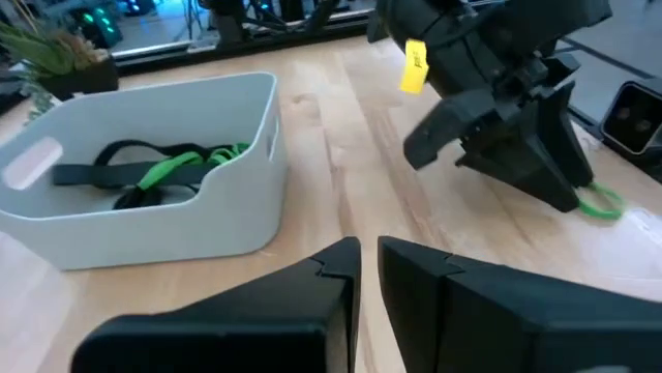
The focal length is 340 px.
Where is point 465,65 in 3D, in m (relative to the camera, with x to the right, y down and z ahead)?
(0.090, -0.084, 0.226)

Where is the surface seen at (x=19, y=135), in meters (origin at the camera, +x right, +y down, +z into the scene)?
(-0.238, -0.042, 0.252)

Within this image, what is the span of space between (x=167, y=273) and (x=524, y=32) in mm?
283

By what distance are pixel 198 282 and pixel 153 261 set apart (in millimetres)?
42

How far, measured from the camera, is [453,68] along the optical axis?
23.0cm

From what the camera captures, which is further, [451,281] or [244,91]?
[244,91]

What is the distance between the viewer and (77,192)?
11.16 inches

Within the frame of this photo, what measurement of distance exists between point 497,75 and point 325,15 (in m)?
0.43

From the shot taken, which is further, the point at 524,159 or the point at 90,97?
the point at 90,97

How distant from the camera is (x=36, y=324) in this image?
217 mm

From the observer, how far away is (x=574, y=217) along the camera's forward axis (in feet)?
0.74

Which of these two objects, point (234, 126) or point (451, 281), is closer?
point (451, 281)

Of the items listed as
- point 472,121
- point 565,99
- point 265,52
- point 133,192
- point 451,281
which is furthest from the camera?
point 265,52

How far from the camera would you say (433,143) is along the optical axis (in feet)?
0.67

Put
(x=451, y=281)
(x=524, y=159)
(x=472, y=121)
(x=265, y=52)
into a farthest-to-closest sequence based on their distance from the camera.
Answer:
(x=265, y=52), (x=524, y=159), (x=472, y=121), (x=451, y=281)

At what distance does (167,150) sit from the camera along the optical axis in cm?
31.3

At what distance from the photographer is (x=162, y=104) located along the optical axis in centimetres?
29.8

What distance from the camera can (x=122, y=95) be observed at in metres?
0.29

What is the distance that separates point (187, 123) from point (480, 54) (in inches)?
9.85

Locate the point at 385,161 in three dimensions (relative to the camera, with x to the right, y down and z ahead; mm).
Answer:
(46, -26, 302)

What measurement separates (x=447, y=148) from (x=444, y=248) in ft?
0.38

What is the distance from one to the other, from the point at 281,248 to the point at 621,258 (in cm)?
21.3

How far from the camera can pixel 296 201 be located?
27.5cm
